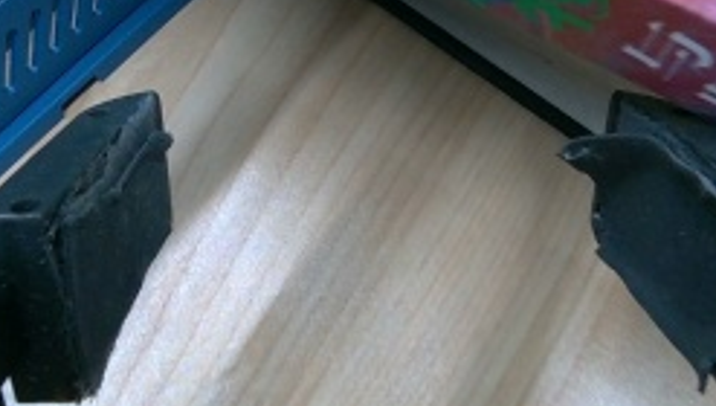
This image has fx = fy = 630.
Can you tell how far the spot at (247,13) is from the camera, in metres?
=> 0.155 m
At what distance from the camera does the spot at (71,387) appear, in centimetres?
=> 7.4 cm
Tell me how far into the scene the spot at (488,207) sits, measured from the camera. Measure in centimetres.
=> 13.5 cm
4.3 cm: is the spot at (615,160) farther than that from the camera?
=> yes
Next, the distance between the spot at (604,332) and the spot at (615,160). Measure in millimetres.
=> 50 mm
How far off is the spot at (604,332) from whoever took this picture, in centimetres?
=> 12.5 cm
